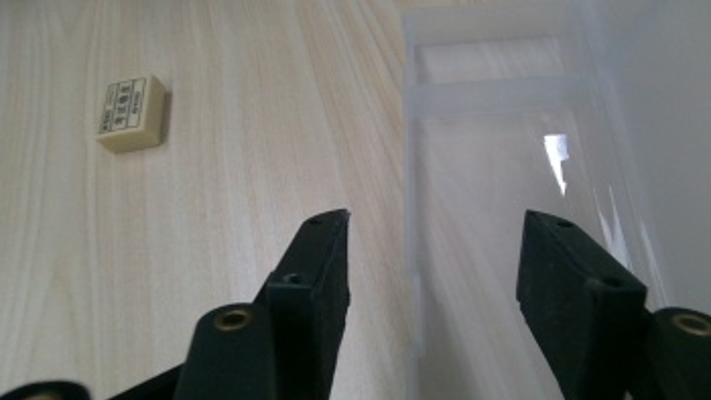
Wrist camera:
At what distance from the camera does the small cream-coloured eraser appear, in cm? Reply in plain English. The camera is 18.6 cm from the small cream-coloured eraser.
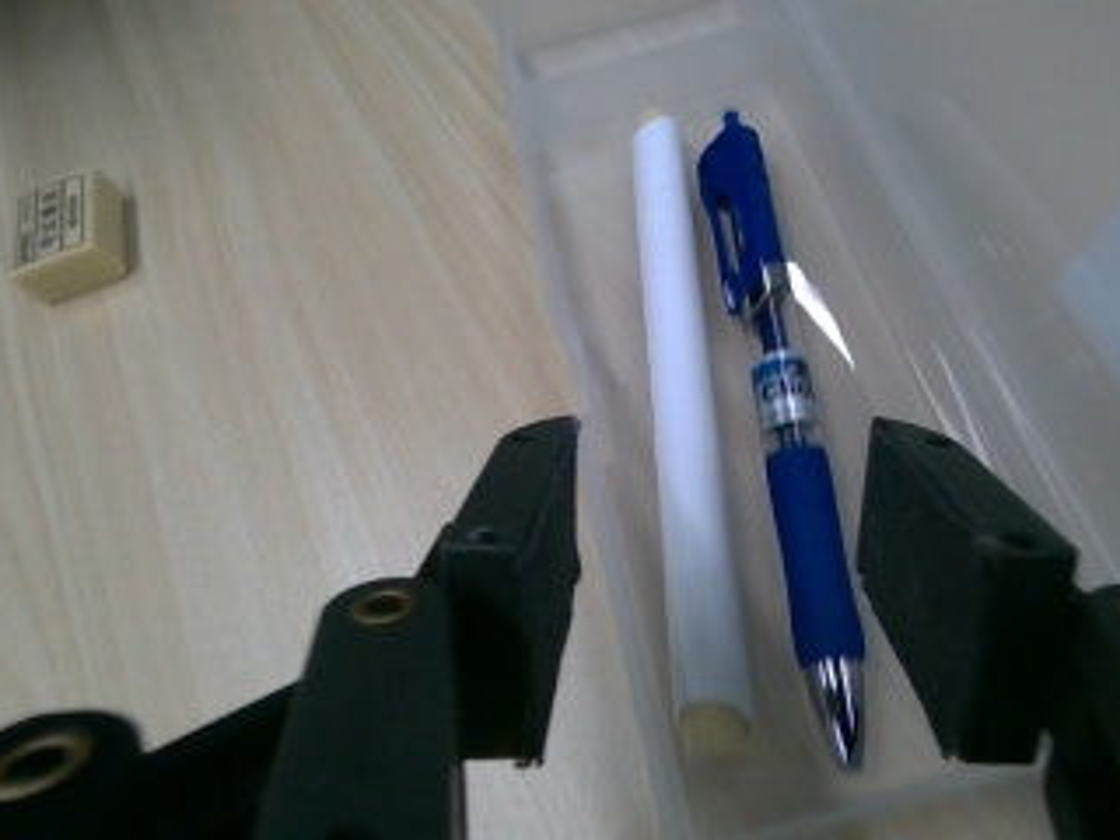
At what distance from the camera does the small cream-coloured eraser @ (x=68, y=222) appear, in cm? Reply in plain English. The camera is 19.4 cm from the small cream-coloured eraser @ (x=68, y=222).
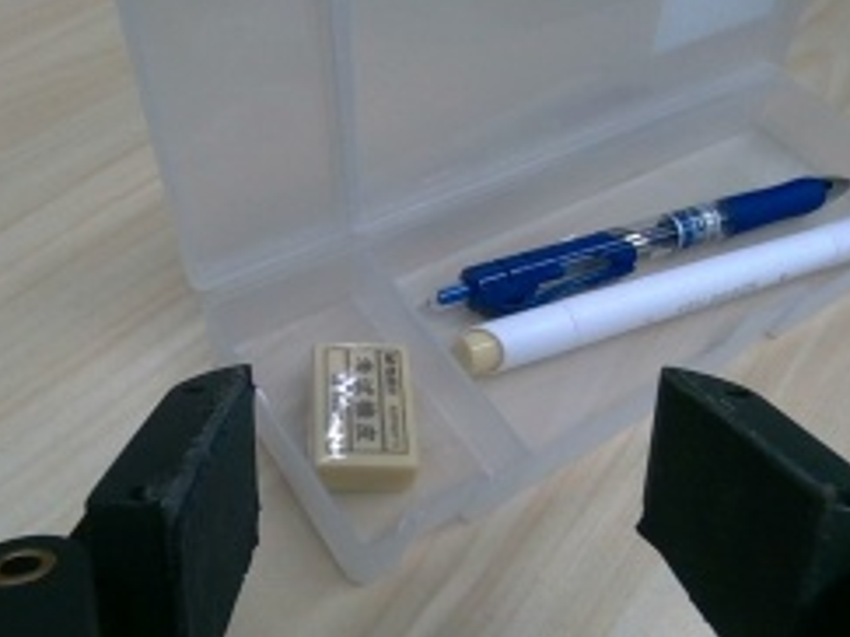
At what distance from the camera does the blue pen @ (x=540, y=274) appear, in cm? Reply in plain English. The camera is 20.1 cm from the blue pen @ (x=540, y=274).
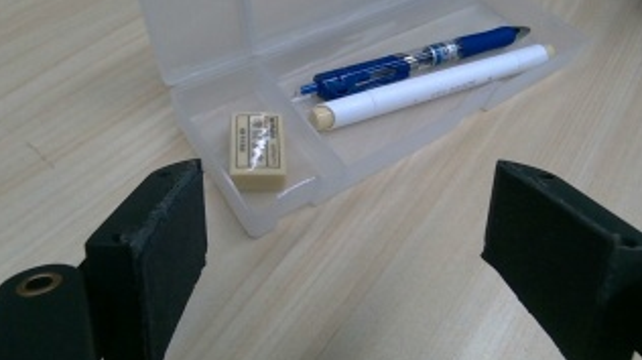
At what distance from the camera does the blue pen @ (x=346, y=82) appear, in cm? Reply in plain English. The camera is 21.4 cm from the blue pen @ (x=346, y=82).
